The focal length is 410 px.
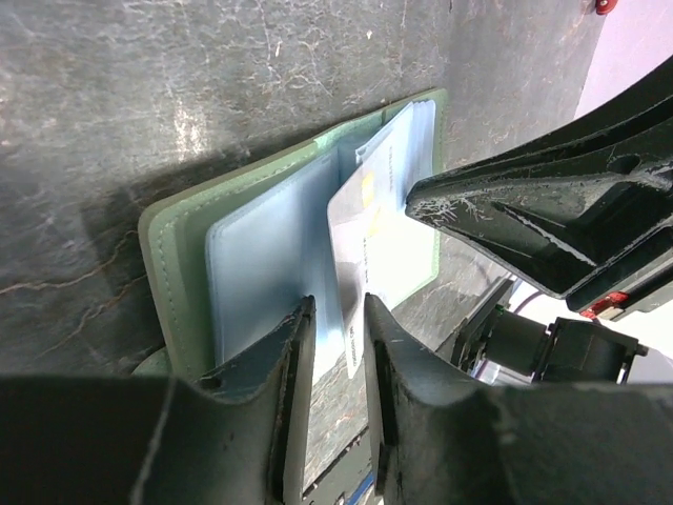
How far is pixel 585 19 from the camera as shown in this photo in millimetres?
438

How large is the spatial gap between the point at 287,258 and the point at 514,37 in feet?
0.758

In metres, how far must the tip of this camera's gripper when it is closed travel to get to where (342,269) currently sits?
0.014

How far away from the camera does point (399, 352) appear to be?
92 millimetres

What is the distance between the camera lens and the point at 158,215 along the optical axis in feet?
0.300

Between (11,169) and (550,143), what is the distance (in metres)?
0.168

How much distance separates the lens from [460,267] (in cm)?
33.2

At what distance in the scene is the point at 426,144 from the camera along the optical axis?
0.193 meters

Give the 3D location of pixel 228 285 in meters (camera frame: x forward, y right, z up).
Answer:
(0.113, -0.031, -0.009)

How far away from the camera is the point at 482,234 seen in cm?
18.2

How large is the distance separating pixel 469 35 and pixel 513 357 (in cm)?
35.3

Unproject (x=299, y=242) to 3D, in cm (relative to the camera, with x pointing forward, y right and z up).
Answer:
(13.6, -1.4, 0.4)

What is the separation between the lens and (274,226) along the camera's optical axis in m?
0.123

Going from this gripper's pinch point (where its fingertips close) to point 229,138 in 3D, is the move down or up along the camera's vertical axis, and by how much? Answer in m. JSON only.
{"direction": "up", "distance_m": 0.049}

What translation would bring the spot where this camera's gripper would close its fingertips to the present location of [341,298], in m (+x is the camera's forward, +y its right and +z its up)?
(0.001, 0.001, 0.003)

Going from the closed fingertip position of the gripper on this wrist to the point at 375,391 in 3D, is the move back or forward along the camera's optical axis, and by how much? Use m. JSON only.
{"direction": "back", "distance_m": 0.047}

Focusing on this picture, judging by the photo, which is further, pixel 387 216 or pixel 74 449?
pixel 387 216

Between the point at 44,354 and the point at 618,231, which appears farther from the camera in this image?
the point at 618,231

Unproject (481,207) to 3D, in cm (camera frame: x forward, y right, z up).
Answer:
(17.1, 5.7, 1.9)

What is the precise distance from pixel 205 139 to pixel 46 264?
43 millimetres

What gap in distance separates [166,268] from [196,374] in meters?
0.036

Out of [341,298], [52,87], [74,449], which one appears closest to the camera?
[74,449]

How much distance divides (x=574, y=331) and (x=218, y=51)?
44.3cm

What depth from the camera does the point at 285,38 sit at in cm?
10.8

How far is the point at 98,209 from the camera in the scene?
83 millimetres

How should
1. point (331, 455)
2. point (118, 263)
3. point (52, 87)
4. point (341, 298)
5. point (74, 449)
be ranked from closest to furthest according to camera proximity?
1. point (74, 449)
2. point (52, 87)
3. point (118, 263)
4. point (341, 298)
5. point (331, 455)

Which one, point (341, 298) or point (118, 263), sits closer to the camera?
point (118, 263)
